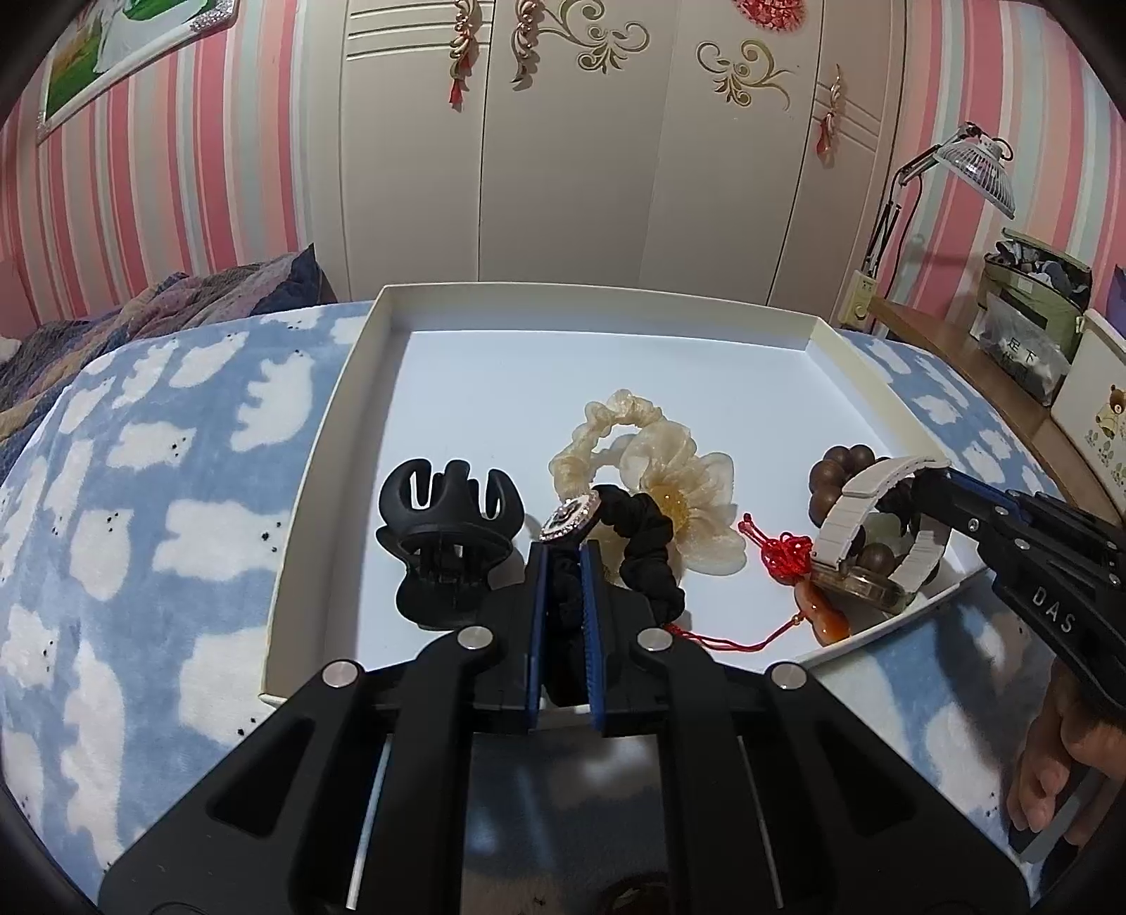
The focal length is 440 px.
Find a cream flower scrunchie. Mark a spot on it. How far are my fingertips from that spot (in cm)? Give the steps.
Where the fingertips would meet: pixel (561, 565), depth ≈ 13.1 cm
Cream flower scrunchie: pixel (654, 465), depth ≈ 16.0 cm
Forward = object depth - fingertip depth = 16.0 - 13.1 = 2.9 cm
Right of the fingertips ≈ 3.5 cm
Down from the fingertips ≈ -3.0 cm
Total distance = sqrt(forward^2 + right^2 + down^2) = sqrt(2.9^2 + 3.5^2 + (-3.0)^2) = 5.4 cm
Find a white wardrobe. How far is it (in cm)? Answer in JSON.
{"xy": [564, 141], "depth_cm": 74.9}
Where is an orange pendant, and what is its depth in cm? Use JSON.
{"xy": [816, 604], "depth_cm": 14.8}
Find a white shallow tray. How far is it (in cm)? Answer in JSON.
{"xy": [329, 437], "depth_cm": 15.6}
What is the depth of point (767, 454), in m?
0.22
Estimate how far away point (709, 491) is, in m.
0.17
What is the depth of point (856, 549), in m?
0.16
